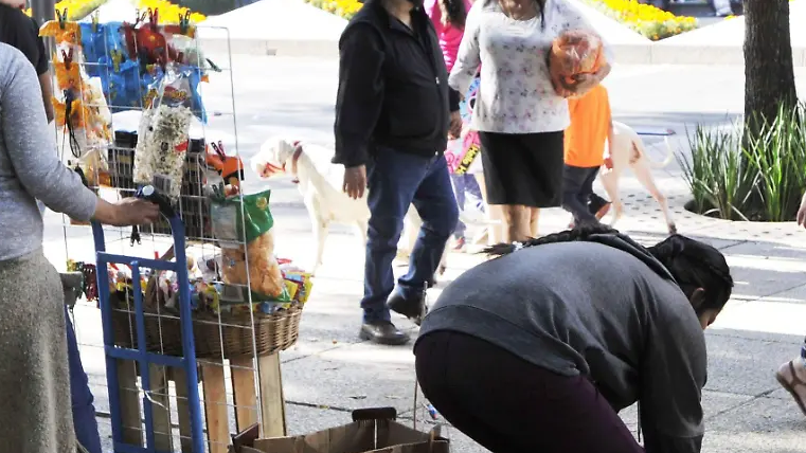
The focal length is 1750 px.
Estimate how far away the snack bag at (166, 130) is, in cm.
457.8
